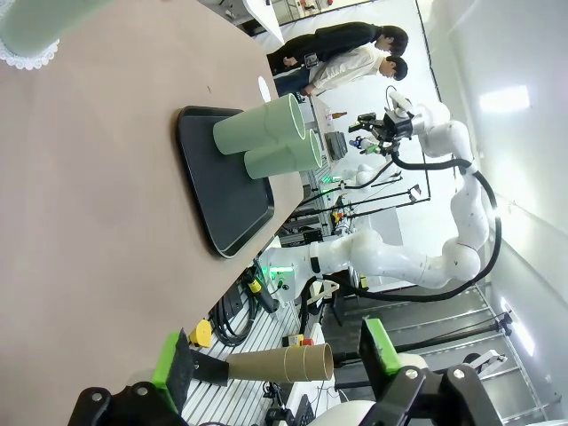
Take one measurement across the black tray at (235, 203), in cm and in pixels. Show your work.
Real span: about 26.8 cm
Edges: (203, 107), (249, 240)
Span in pixels = sqrt((249 - 203)^2 + (240 - 107)^2) = 141 px
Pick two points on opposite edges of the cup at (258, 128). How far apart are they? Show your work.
Real span: about 7.2 cm
Edges: (253, 108), (263, 147)
Span in pixels = sqrt((263 - 253)^2 + (147 - 108)^2) = 40 px
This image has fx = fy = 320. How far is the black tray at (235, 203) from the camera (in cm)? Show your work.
Distance = focal length * real span / span in pixels = 320 * 26.8 / 141 = 60.8 cm
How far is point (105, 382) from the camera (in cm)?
24.3
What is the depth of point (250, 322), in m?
0.857
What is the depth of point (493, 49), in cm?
245.5
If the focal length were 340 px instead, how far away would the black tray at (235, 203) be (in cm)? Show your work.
Distance = focal length * real span / span in pixels = 340 * 26.8 / 141 = 64.6 cm
